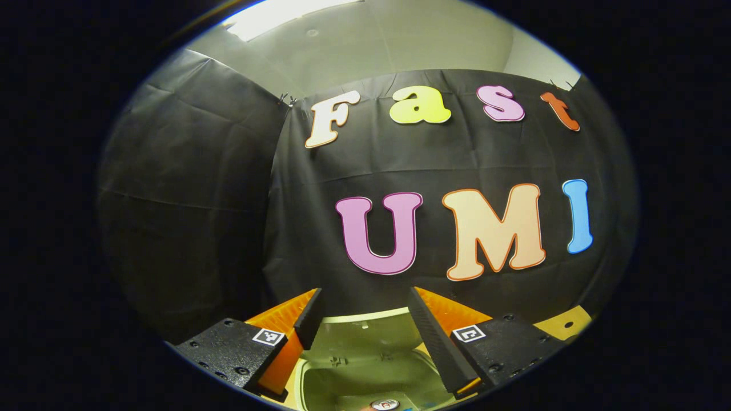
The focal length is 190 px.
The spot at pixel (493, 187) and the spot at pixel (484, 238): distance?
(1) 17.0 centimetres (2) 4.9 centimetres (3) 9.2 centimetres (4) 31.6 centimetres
(1) 17.0 centimetres
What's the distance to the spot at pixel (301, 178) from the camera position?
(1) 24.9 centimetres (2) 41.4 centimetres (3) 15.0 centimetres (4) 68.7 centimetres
(4) 68.7 centimetres
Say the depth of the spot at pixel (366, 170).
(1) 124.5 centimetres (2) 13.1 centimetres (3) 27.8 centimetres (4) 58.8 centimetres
(4) 58.8 centimetres
